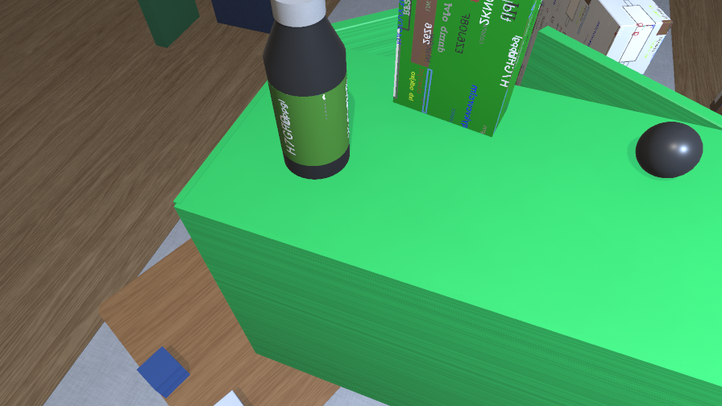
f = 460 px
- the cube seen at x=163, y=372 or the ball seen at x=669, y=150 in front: ball
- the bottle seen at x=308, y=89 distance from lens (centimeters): 27.2
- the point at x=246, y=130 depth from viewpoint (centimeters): 36.9
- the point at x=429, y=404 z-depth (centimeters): 46.9
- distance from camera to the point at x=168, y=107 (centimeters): 225.4
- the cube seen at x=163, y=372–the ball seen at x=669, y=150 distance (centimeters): 52.9
